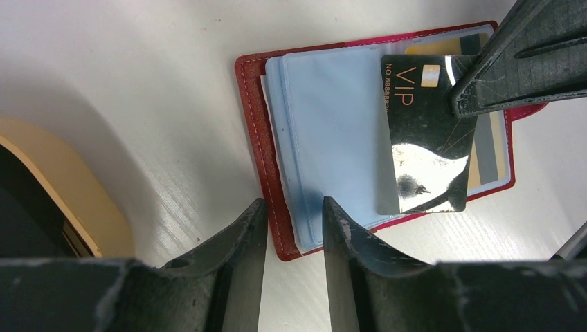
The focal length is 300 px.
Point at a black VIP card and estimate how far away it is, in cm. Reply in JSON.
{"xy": [430, 136], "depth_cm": 15.9}
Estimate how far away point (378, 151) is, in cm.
15.6
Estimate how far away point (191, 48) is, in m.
0.137
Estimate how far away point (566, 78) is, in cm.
13.3
